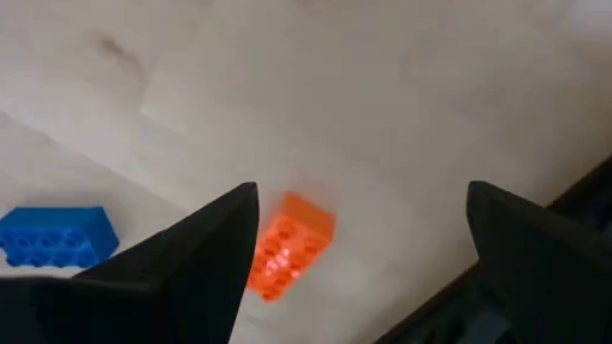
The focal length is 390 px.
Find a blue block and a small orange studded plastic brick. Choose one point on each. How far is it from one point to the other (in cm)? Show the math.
Blue block: at (61, 237), depth ≈ 22.9 cm
Small orange studded plastic brick: at (296, 237), depth ≈ 21.0 cm
Offset across the image ≈ 14.1 cm
Depth offset = 22.9 - 21.0 = 1.9 cm
Straight-line distance = √(offset across the image² + depth offset²) = √(14.1² + 1.9²) = 14.2 cm
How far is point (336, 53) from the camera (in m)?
0.175
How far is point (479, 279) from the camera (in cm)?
21.3
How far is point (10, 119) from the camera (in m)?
0.214
